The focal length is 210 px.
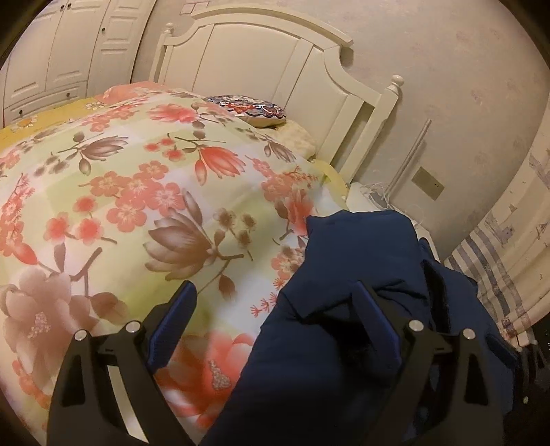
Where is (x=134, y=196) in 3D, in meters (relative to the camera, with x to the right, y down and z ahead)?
(-0.100, -0.021, 0.128)

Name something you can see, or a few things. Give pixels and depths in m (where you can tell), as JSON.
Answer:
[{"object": "floral quilt", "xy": [137, 206], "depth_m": 0.125}, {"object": "striped curtain", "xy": [498, 257]}, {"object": "white headboard", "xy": [275, 69], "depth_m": 0.823}, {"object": "white nightstand", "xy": [371, 199], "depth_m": 0.837}, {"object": "navy quilted jacket", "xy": [326, 377], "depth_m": 0.109}, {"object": "patterned pillow", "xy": [247, 108], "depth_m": 0.653}]

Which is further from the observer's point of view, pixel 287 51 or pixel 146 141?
pixel 287 51

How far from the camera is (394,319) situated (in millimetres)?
73

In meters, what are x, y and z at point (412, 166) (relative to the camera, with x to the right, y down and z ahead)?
(0.648, -0.281, 0.819)

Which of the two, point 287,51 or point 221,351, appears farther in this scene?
point 287,51

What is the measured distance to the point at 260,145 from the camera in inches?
10.59

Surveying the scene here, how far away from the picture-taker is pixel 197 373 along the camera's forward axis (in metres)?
0.103

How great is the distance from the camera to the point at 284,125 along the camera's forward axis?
802 millimetres

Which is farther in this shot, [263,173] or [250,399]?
[263,173]

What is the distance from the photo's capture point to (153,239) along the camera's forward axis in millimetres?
122

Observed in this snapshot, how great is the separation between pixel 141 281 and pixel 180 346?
0.154ft

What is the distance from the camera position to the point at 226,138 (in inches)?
9.31

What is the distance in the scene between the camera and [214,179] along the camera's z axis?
18.3cm

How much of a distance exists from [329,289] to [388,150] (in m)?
0.934

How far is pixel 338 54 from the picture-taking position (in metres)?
0.673

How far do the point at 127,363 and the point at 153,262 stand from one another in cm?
7.8

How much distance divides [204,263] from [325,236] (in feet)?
0.385
